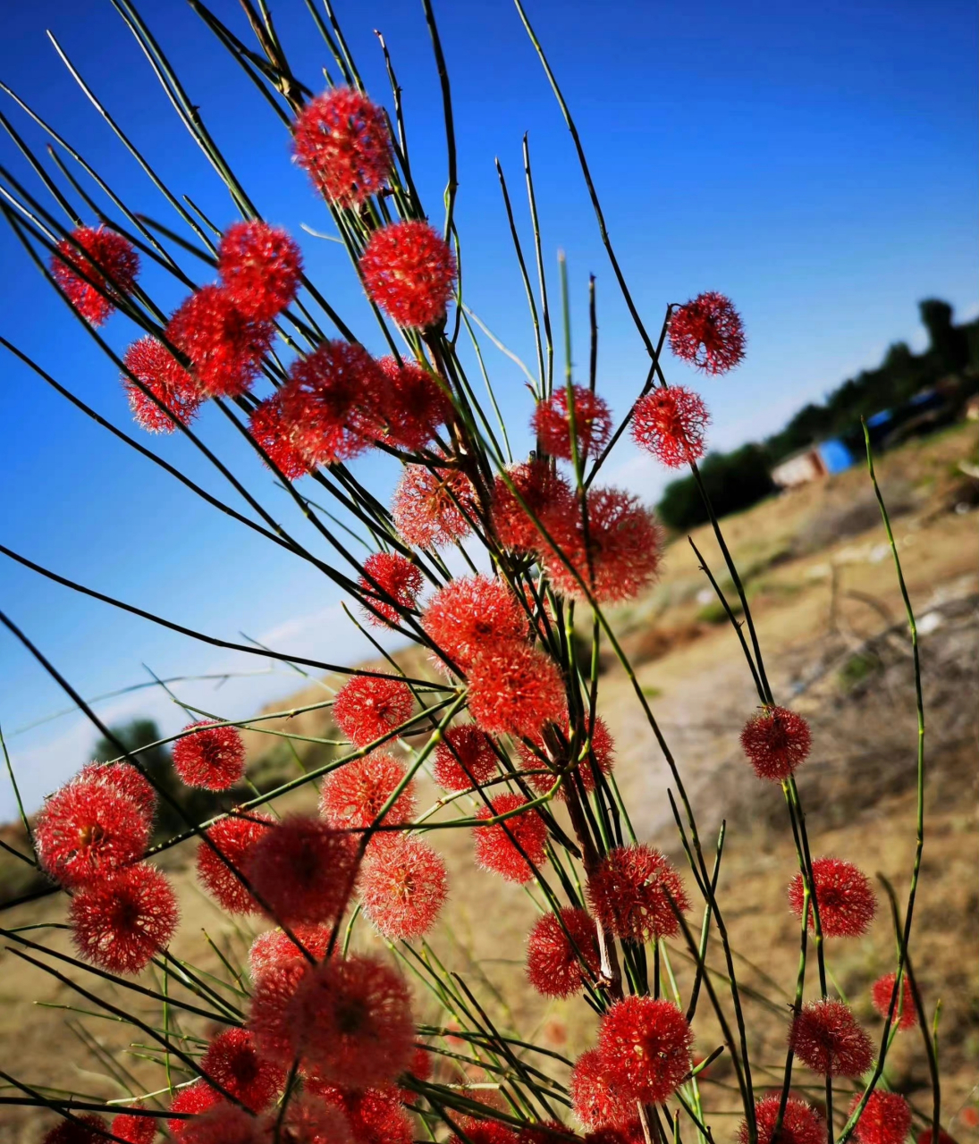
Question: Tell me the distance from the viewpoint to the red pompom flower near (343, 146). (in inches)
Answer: approximately 4.7 in

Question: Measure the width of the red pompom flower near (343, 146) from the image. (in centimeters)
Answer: approximately 1.4 cm

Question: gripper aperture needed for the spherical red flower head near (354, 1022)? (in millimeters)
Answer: approximately 14 mm

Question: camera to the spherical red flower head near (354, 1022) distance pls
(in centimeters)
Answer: approximately 10.5 cm

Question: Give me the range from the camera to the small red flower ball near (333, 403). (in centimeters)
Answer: approximately 11.7 cm

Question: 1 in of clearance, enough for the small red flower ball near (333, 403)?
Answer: yes

